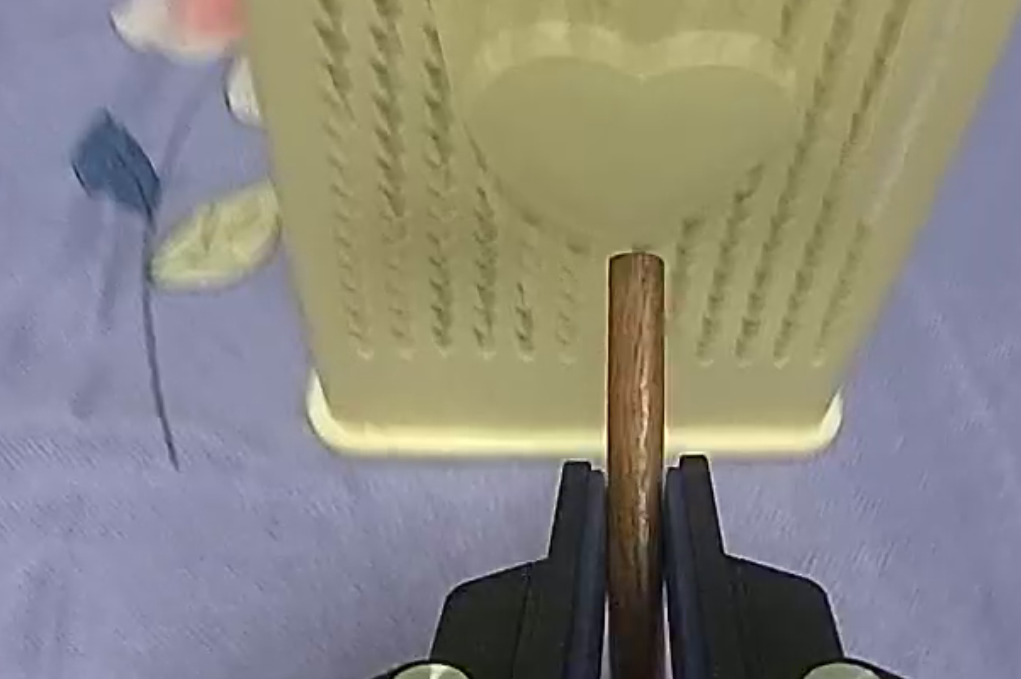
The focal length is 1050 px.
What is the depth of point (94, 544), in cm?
20.8
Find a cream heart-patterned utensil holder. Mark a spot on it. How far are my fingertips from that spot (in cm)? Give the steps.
Where the fingertips would meet: pixel (633, 497), depth: about 13.1 cm
Cream heart-patterned utensil holder: pixel (590, 2), depth: about 16.2 cm
Ahead = object depth - fingertip depth = 16.2 - 13.1 = 3.1 cm
Right of the fingertips: about -0.7 cm
Down from the fingertips: about -7.0 cm
Distance = sqrt(ahead^2 + right^2 + down^2) = sqrt(3.1^2 + (-0.7)^2 + (-7.0)^2) = 7.7 cm
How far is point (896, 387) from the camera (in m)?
0.277
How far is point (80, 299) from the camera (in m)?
0.259
